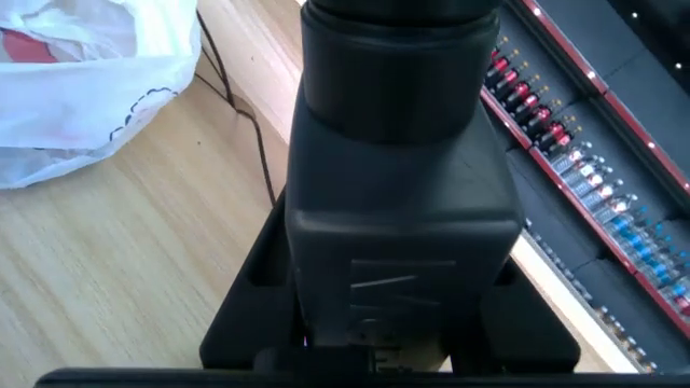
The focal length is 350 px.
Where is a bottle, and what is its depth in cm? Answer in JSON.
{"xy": [566, 160], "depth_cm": 160.0}
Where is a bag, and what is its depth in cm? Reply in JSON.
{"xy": [60, 41], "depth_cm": 27.7}
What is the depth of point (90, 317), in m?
0.179
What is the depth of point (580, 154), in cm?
159.4
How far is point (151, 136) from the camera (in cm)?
30.4
